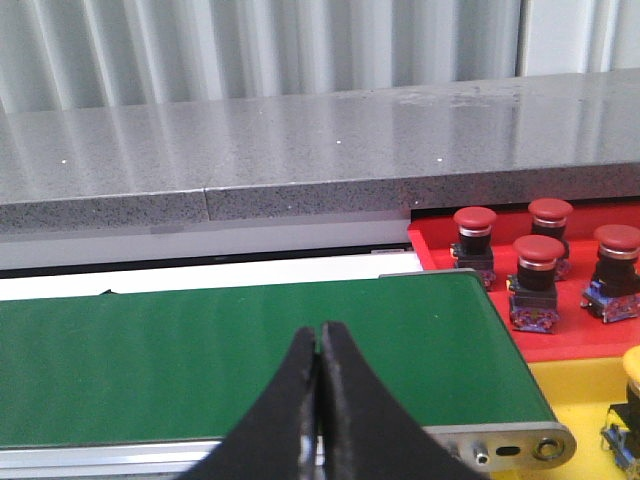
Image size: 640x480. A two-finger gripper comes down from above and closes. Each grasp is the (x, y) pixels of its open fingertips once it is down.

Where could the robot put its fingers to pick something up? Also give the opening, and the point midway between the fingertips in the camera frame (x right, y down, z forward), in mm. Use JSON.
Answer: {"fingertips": [[497, 272], [575, 282]], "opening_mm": 58, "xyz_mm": [179, 40, 406]}

